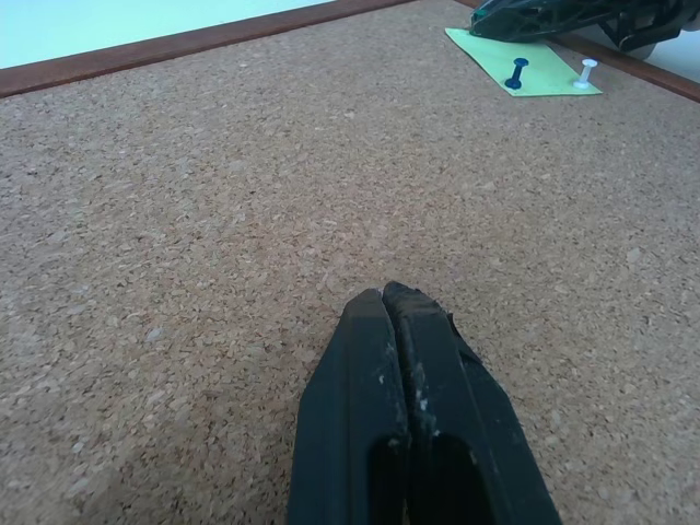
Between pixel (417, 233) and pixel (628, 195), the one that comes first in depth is pixel (417, 233).
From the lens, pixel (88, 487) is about eight centimetres away.
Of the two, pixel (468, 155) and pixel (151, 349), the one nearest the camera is pixel (151, 349).
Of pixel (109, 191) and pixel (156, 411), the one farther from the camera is pixel (109, 191).
